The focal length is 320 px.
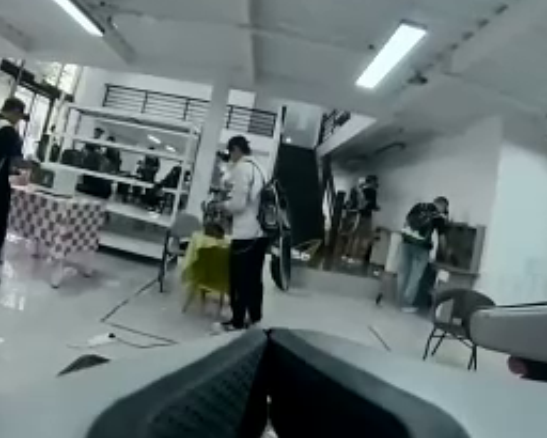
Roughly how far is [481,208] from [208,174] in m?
3.701

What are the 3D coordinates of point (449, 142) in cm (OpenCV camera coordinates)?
(275.2, -113.5, 456.1)

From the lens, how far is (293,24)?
2.795 metres

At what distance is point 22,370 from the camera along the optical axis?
140.6 cm

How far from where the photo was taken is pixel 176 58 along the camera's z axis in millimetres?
4146

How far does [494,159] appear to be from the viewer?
12.052 ft

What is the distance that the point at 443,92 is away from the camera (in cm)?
351.0

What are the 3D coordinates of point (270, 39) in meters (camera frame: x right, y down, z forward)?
(-0.027, -1.985, 3.217)

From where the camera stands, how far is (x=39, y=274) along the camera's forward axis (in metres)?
2.687

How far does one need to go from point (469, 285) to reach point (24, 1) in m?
6.506

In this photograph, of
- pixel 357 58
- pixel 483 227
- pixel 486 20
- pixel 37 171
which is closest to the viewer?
pixel 486 20

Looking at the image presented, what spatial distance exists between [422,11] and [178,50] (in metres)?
3.076

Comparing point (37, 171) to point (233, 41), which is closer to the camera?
point (37, 171)

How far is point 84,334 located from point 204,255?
113.1 centimetres

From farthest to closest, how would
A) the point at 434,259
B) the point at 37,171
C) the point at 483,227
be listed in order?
the point at 434,259, the point at 483,227, the point at 37,171

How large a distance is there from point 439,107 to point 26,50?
6196 millimetres

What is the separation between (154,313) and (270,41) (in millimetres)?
3040

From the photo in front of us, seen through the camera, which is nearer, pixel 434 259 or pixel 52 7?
pixel 52 7

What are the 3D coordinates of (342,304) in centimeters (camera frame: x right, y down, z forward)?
(89.1, 111.2, 411.6)

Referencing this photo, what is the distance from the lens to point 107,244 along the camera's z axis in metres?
4.002

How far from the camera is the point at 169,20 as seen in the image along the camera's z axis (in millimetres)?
2800

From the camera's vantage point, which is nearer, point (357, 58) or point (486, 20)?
point (486, 20)

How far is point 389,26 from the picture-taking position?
2.511 metres
